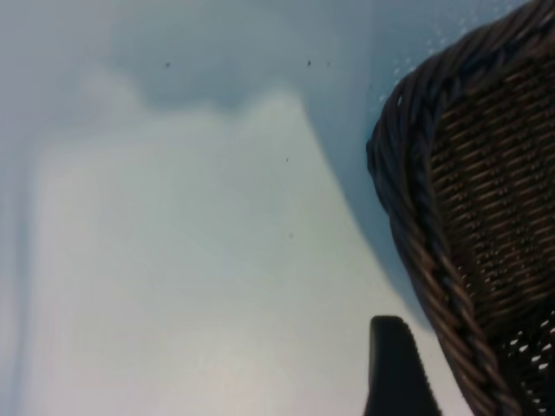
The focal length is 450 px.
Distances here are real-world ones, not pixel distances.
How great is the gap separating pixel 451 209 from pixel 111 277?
0.18 m

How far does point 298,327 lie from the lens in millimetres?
254

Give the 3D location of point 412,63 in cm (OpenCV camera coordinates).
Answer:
(6.9, -7.1, 23.9)

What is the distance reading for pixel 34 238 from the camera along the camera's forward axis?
0.23m

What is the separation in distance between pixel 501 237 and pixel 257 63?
16.0 centimetres

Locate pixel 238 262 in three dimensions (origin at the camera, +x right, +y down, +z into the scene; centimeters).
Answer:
(-2.3, 3.5, 24.3)

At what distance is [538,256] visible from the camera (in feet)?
0.81

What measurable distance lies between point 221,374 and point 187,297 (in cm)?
4.9

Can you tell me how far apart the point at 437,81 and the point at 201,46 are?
11.9cm

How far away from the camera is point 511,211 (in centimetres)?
24.2

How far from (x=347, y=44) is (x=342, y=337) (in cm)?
16.1

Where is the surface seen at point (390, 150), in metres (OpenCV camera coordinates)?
(0.055, -0.024, 0.230)

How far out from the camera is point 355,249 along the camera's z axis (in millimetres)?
251

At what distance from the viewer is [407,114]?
0.743ft

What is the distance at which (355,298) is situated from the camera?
0.839ft

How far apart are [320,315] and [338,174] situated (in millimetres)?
80

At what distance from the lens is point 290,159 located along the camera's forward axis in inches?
9.36

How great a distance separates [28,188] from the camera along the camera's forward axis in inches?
8.89
